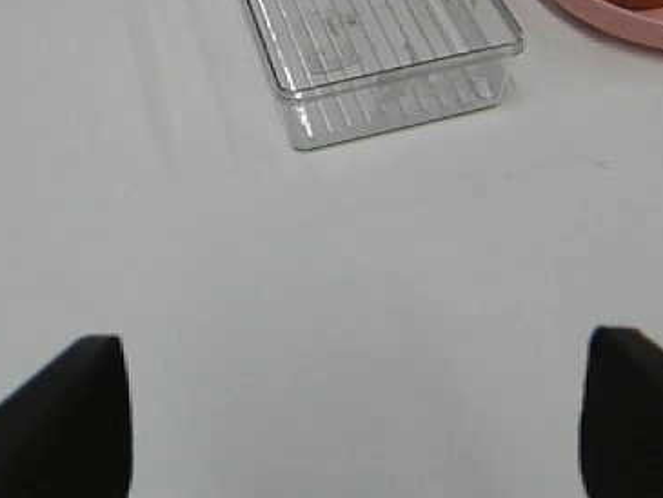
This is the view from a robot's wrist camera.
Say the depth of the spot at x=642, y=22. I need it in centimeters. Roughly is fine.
Roughly 49 cm.
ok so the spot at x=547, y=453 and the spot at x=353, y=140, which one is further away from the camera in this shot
The spot at x=353, y=140.
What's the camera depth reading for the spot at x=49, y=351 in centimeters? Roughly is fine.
Roughly 41 cm.
